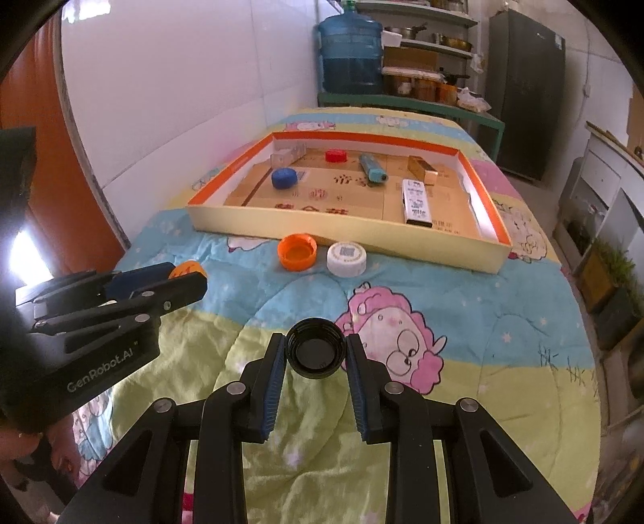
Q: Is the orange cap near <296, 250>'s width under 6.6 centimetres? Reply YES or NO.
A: YES.
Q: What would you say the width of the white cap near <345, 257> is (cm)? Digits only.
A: 2.9
